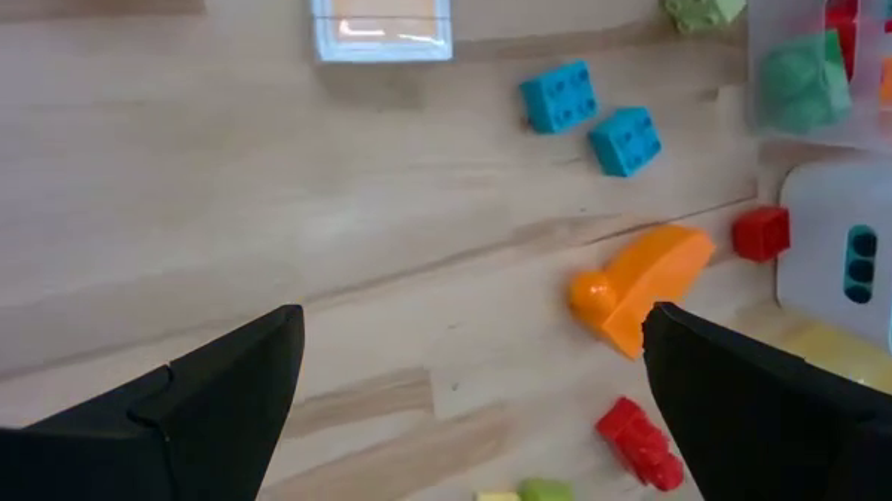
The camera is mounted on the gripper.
1. Which is horizontally closer to the image's left edge, the small teal block located at (x=561, y=100) or the green block located at (x=706, y=3)?
The small teal block.
2. After img = np.flipud(img), which side of the green block located at (x=706, y=3) is the small teal block located at (x=561, y=100) on, left or right?
Left.
3. If you cropped rows off the top of the photo one at a time, which of the green block located at (x=706, y=3) or the small teal block located at (x=561, y=100) would disappear first?
The green block.
